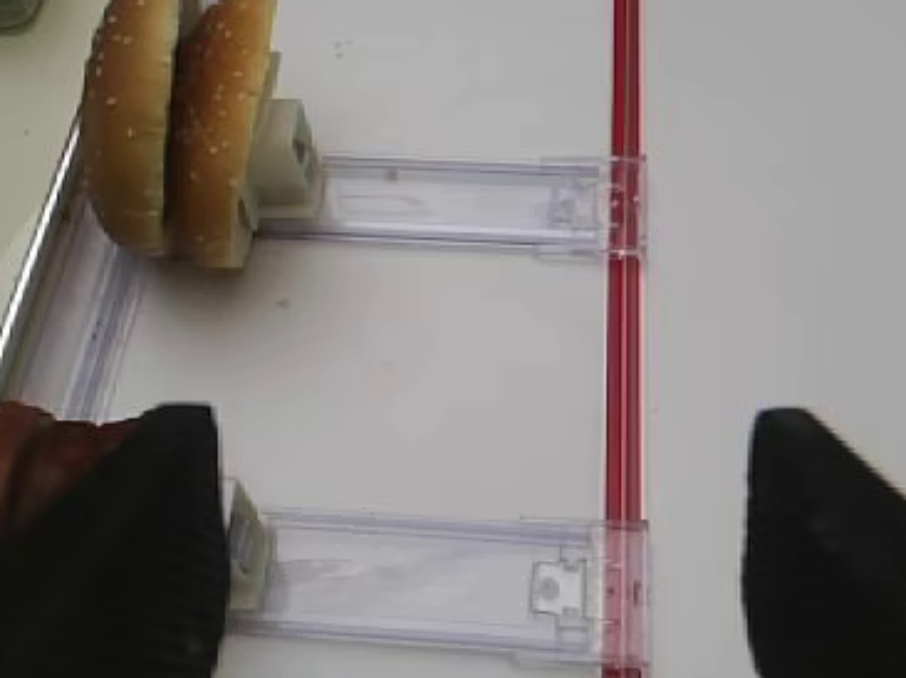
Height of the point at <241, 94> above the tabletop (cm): 7.8
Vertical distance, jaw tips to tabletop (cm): 22.1
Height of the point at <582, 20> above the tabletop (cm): 0.0
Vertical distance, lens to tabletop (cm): 33.6
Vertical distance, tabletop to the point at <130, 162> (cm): 7.2
